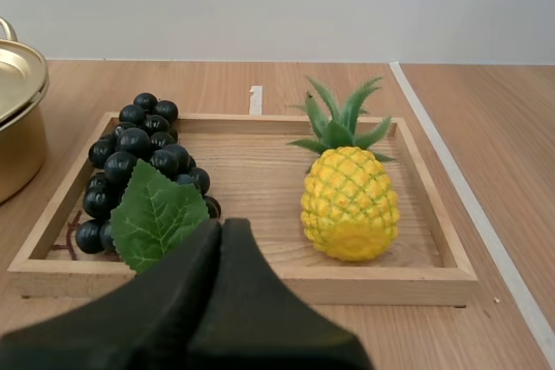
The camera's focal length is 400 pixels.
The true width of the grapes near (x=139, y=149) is 2 centimeters.
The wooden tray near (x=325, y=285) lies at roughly 22 centimeters from the camera.
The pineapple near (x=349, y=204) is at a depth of 22 centimeters.
